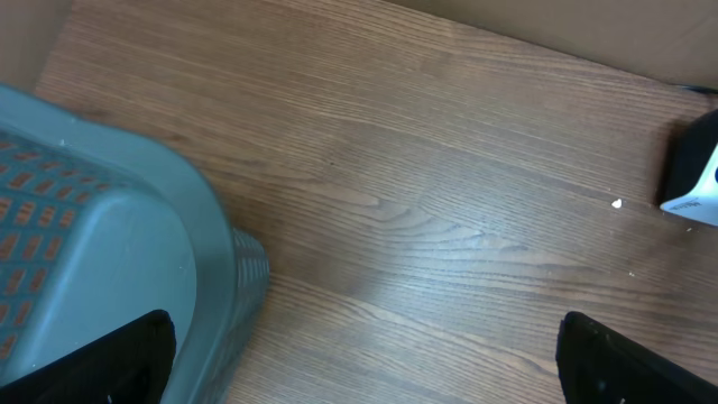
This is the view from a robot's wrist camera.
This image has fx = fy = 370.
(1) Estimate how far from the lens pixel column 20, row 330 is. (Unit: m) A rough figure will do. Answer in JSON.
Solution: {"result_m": 0.39}
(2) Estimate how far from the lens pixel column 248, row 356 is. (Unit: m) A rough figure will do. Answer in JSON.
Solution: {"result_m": 0.43}
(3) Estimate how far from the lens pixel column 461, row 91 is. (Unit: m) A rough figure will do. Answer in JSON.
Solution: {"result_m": 0.46}
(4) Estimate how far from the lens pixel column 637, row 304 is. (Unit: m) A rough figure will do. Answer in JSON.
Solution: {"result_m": 0.43}
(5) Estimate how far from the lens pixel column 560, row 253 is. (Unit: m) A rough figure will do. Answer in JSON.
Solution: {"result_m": 0.44}
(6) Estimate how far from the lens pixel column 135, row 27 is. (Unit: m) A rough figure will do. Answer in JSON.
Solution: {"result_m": 0.48}
